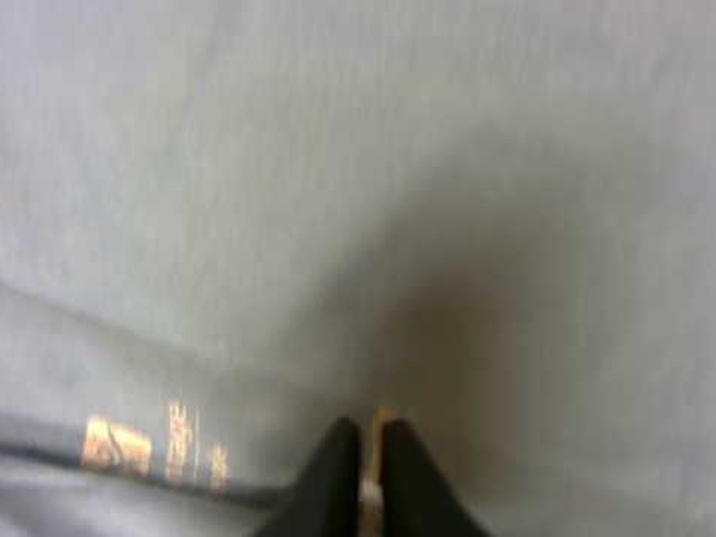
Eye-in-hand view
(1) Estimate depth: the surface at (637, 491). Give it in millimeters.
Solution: 108 millimeters
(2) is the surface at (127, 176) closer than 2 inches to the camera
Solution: No
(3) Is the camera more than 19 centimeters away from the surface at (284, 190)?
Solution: No
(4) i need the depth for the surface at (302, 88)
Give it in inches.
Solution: 4.7 inches
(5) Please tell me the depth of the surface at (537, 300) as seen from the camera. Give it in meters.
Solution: 0.112 meters
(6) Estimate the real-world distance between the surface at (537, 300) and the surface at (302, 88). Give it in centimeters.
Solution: 7.7 centimeters
